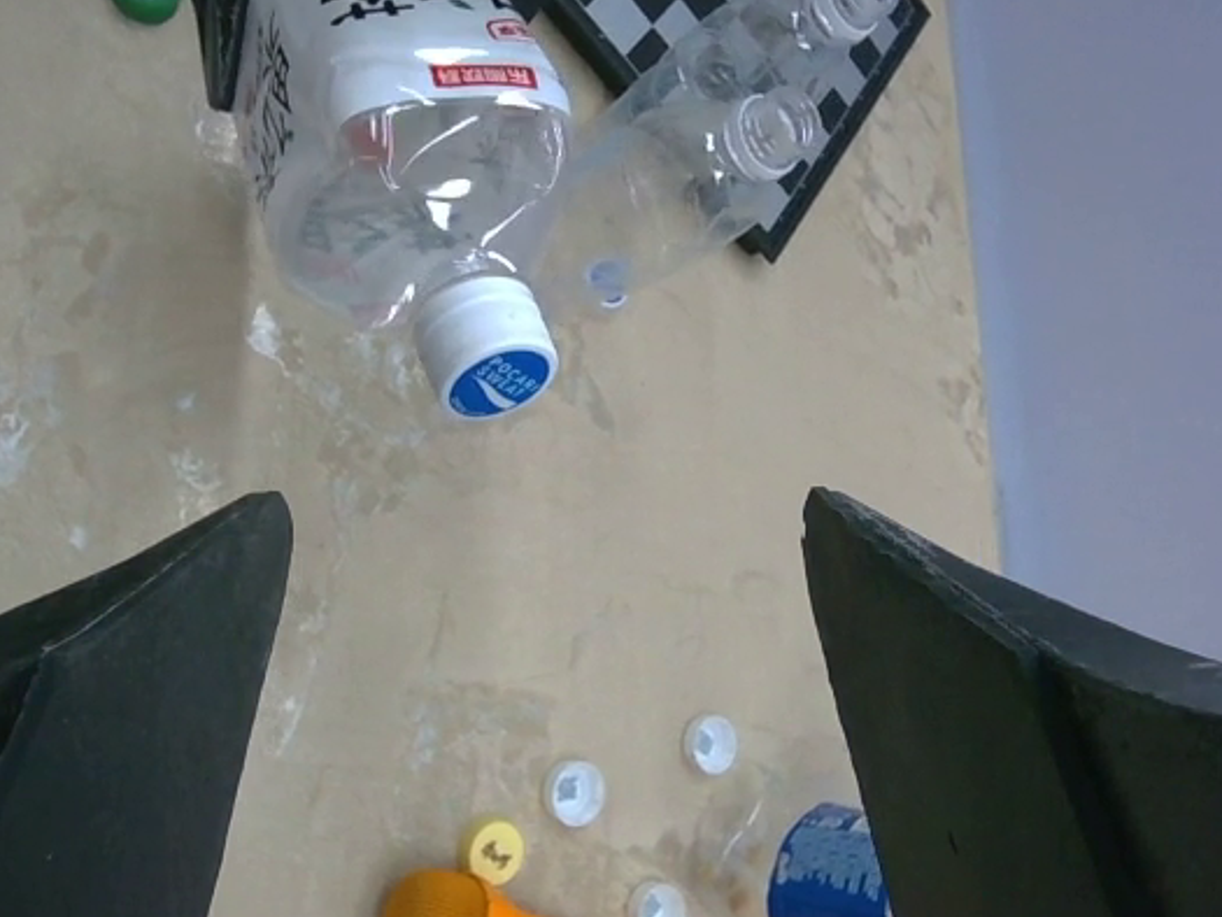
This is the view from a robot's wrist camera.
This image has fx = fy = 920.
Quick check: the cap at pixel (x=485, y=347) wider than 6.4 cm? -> No.
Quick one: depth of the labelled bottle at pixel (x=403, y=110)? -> Close to 20.8 cm.
